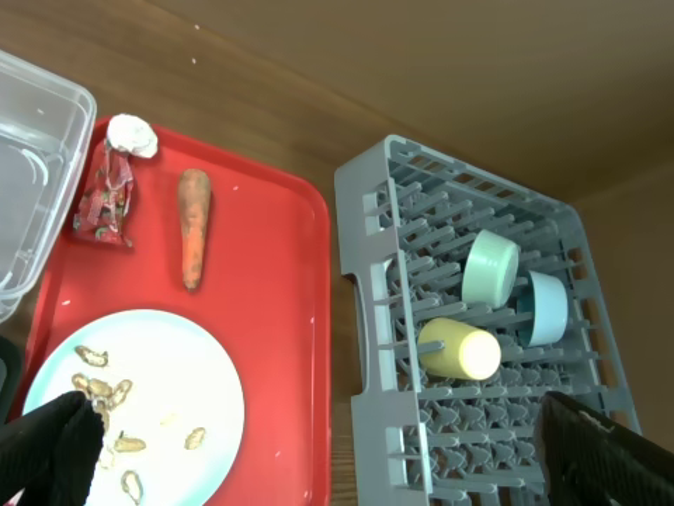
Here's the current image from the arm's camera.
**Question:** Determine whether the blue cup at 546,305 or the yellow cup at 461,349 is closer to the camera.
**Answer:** yellow cup

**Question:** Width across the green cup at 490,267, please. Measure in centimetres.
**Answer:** 7.2

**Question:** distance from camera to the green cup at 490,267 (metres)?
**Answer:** 0.610

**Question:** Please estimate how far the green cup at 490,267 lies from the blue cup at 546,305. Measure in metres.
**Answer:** 0.109

